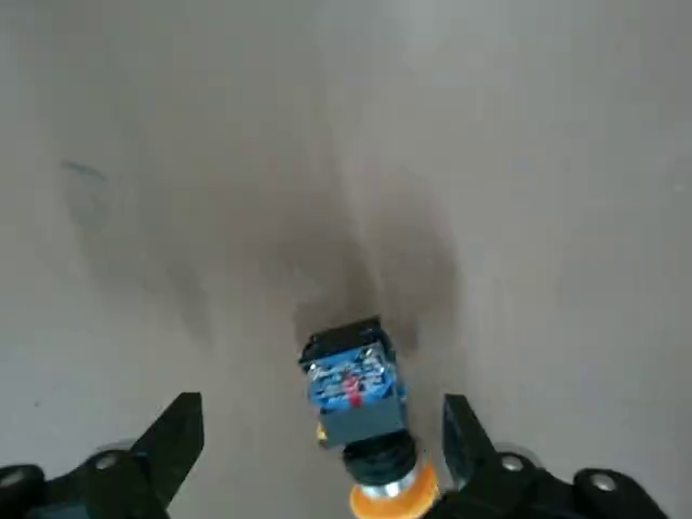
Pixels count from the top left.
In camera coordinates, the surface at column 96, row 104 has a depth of 0.166 m.
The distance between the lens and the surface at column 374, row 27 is 0.152 m.
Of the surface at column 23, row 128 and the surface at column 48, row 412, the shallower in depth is the surface at column 23, row 128.
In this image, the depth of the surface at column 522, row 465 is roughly 0.095 m.
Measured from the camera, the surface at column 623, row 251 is 0.165 m away.
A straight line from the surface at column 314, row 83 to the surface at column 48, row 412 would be 0.199 m long.
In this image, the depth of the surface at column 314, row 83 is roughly 0.159 m.
